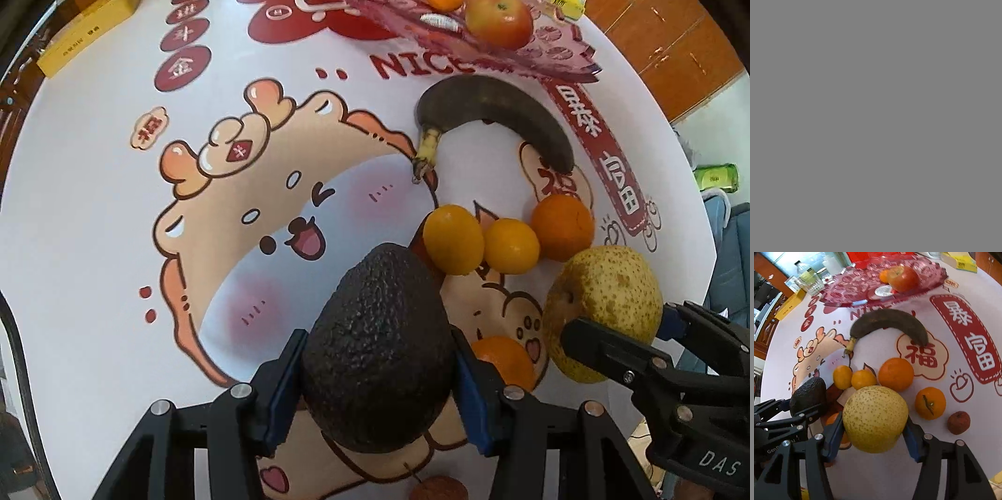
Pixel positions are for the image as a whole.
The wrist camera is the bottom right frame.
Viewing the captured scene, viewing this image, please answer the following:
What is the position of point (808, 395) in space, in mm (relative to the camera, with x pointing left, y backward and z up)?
(99, -142, -27)

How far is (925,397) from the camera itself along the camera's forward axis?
11.8 cm

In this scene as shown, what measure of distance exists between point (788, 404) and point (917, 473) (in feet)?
0.758

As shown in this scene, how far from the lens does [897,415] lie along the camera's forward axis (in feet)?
0.279

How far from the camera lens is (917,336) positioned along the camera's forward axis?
6.29 inches

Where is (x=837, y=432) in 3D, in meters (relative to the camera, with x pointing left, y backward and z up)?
(0.032, -0.080, -0.045)

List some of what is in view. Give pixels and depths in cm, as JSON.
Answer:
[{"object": "avocado", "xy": [809, 393], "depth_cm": 14.4}, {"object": "small reddish fruit", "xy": [958, 422], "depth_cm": 10.7}, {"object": "yellow speckled pear", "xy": [875, 420], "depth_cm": 7.9}]

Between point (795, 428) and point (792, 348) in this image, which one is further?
point (792, 348)

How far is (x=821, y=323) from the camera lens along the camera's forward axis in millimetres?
256

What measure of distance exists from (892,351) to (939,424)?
0.128 metres

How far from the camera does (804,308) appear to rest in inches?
13.25

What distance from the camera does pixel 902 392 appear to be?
0.159 meters

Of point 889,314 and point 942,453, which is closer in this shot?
point 942,453

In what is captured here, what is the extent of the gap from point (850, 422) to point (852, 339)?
15.0cm

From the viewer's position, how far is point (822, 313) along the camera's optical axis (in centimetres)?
27.2

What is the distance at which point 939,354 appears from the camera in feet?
0.525

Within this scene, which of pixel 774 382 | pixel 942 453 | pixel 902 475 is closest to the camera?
pixel 942 453

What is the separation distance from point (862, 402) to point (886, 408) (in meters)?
0.018
